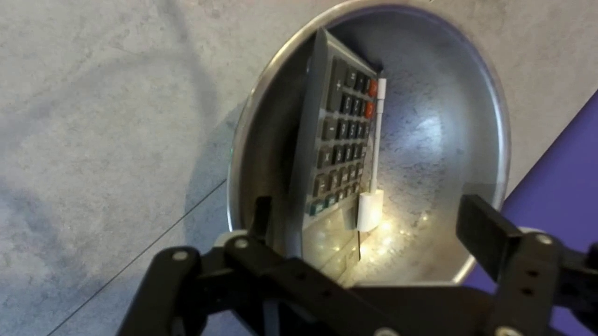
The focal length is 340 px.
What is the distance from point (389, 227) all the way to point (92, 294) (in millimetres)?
212

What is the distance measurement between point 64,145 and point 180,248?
0.125 metres

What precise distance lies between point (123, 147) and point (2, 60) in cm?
6.7

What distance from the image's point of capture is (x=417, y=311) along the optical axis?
86 mm

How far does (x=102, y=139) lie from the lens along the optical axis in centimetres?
19.4

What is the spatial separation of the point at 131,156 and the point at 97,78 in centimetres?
4.6

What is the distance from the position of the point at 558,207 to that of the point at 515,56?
6.73 inches

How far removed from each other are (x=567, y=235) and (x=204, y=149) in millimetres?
375

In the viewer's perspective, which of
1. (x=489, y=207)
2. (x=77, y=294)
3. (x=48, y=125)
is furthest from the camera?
(x=77, y=294)

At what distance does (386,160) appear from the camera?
0.270 metres

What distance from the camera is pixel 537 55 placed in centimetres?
35.9

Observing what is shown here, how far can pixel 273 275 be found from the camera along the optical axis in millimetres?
91

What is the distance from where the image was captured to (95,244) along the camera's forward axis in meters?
0.202

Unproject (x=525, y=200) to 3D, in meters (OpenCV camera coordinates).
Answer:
(0.251, 0.035, 0.384)

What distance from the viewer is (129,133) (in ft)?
0.655

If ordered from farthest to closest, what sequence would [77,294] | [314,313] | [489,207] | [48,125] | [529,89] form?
[529,89], [77,294], [48,125], [489,207], [314,313]

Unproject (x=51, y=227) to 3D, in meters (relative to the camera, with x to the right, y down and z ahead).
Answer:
(-0.138, 0.032, 0.190)

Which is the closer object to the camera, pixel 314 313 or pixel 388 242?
pixel 314 313

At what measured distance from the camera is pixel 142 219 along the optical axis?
8.31 inches

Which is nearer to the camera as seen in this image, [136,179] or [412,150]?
[136,179]

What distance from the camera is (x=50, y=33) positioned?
0.176 m

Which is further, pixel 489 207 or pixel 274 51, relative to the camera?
pixel 274 51

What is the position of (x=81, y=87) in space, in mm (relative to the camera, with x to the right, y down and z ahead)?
(-119, -44, 185)
